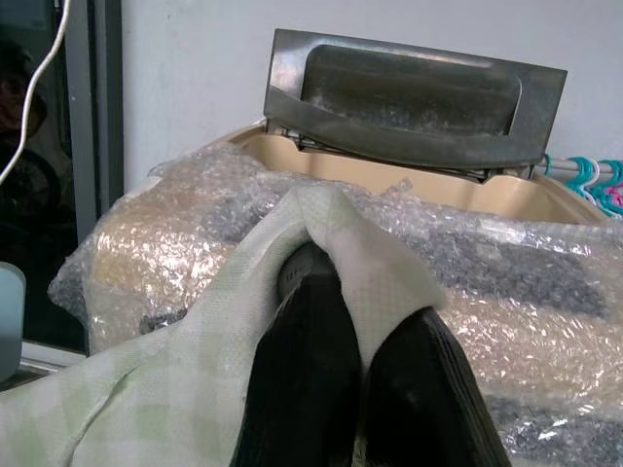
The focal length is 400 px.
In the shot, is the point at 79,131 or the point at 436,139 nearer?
the point at 436,139

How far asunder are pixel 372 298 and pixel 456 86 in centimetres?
62.9

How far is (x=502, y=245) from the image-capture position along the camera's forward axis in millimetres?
334

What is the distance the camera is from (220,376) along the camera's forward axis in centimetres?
9.2

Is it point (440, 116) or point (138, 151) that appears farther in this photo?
point (138, 151)

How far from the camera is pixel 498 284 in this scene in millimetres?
305

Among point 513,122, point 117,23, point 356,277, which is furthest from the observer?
point 117,23

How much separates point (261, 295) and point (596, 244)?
14.28 inches

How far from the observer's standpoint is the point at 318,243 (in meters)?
0.081

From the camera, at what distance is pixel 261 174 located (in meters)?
0.365

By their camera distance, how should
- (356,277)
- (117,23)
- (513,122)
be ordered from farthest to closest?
(117,23) → (513,122) → (356,277)

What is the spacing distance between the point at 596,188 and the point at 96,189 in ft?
3.121

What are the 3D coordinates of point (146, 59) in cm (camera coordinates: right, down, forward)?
(-33.0, -33.6, 78.4)

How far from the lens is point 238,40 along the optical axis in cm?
74.7

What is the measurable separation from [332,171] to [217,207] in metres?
0.363

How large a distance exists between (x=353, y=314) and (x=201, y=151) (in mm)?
390

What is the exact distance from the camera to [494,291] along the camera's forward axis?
0.301 metres

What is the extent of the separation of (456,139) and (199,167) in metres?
0.420

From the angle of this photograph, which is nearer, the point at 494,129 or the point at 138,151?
the point at 494,129

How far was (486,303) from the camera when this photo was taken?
0.294m

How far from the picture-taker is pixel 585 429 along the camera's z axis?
0.963 ft

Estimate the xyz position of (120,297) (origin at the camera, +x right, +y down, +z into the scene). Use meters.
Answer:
(-0.157, 0.056, 0.323)

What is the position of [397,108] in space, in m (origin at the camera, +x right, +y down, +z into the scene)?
(0.135, -0.192, 0.631)
